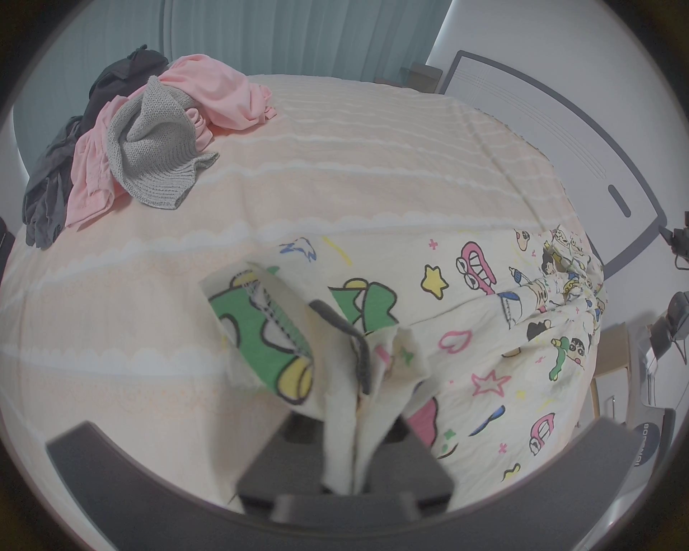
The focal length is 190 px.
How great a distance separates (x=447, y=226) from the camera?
0.513 feet

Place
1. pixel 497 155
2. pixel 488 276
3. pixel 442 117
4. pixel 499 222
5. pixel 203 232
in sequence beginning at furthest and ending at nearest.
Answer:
pixel 442 117
pixel 497 155
pixel 499 222
pixel 488 276
pixel 203 232

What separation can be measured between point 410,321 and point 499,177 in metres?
0.455

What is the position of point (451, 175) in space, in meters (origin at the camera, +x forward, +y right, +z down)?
(0.225, 0.156, -0.144)

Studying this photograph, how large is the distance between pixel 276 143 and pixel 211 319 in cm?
19.6

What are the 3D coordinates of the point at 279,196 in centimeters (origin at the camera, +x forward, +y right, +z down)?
(13.3, -5.0, -6.1)

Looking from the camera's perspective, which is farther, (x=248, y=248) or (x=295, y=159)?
(x=295, y=159)

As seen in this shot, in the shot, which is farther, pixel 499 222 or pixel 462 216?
pixel 499 222

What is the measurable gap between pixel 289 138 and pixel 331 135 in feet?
0.187

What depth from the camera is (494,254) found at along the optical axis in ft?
0.478

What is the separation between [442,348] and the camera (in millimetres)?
92

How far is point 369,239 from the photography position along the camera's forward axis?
109mm

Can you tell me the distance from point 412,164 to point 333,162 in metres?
0.109

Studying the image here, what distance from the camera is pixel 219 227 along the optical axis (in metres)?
0.109

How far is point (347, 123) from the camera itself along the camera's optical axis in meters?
0.250

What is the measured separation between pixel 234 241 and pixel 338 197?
0.279 ft

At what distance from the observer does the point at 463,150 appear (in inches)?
13.05

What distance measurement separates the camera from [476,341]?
0.321ft

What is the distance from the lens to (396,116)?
1.136ft

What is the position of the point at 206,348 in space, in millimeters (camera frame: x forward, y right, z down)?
(75, -67, 36)

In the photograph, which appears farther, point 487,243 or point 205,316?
point 487,243

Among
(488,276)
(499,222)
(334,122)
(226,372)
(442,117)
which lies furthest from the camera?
(442,117)

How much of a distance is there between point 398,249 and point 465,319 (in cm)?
6.2
